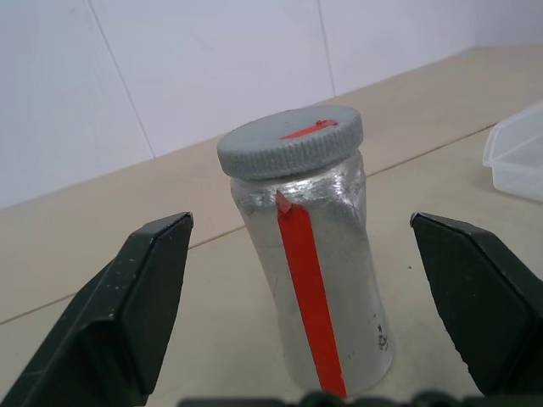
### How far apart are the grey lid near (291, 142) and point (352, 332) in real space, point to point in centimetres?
Around 7.7 centimetres, point to point.

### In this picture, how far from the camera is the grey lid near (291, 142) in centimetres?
Depth: 9.5 centimetres.

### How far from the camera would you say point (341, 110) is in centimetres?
Maybe 10.6 centimetres.

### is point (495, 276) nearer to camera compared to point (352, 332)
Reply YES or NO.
YES.

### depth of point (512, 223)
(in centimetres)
Estimated at 20.4 centimetres.

